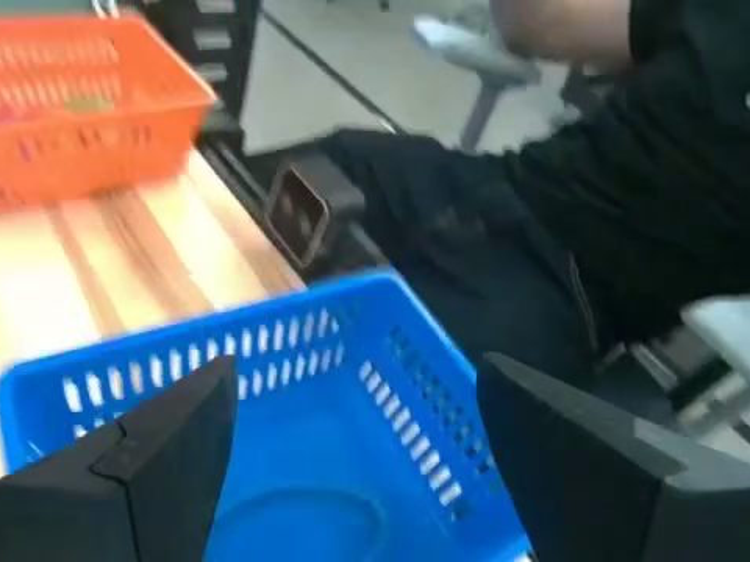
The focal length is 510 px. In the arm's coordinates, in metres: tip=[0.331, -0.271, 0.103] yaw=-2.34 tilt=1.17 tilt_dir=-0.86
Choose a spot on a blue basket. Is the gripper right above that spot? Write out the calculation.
Blue basket: pixel (282, 352)
Going straight down, the gripper lands at: (281, 555)
Error right in the picture ~ -0.009 m
Error up in the picture ~ 0.068 m
Picture right, in the arm's axes = (cos(yaw), sin(yaw)) = (cos(-2.34), sin(-2.34)) = (-0.696, -0.718)
Picture up, in the arm's axes = (-sin(yaw), cos(yaw)) = (0.718, -0.696)
Move = error right * picture right + error up * picture up = -0.009 * (-0.696, -0.718) + 0.068 * (0.718, -0.696) = (0.055, -0.041) m
Goal = tip + move = (0.331, -0.271) + (0.055, -0.041) = (0.386, -0.312) m
Distance to move = sqrt(0.055**2 + (-0.041)**2) = 0.069 m
Lined up (within 0.02 m)? 0.069 >= 0.02, so no
